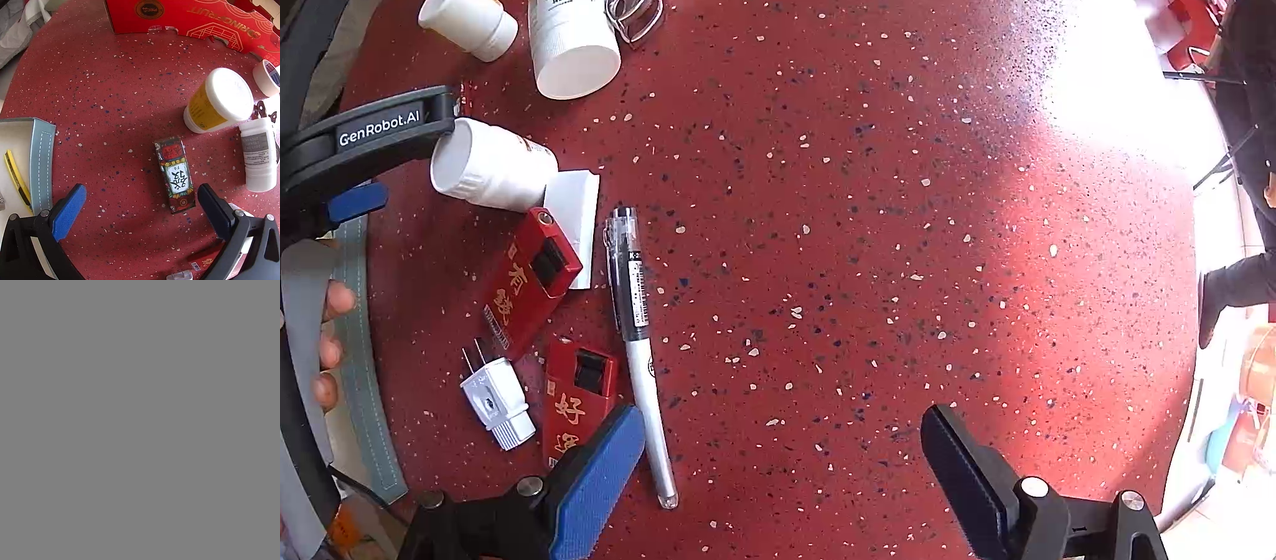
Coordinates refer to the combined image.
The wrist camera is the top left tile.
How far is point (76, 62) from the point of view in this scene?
0.129m

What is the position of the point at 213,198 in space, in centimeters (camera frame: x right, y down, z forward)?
(5.7, 4.5, 8.5)

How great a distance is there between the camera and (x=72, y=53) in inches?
5.12

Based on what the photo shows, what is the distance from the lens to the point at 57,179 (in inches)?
4.99

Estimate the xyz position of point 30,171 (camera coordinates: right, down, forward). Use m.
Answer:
(-0.102, 0.027, 0.089)

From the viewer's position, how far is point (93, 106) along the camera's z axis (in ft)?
0.423

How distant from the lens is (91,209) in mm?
123

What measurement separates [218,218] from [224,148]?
0.080 meters

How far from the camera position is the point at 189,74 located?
4.93 inches

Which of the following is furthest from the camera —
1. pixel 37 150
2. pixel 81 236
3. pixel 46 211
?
pixel 81 236

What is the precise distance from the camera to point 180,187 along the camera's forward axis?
0.356ft

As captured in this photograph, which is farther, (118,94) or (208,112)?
(118,94)

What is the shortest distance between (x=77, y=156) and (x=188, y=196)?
0.385 ft

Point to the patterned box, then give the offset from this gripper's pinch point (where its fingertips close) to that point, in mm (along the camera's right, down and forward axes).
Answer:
(175, 174), offset (30, -12, -19)

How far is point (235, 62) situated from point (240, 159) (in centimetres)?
13.1

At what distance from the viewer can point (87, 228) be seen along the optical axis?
122mm

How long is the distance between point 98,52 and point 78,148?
115 mm

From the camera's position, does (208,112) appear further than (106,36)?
No
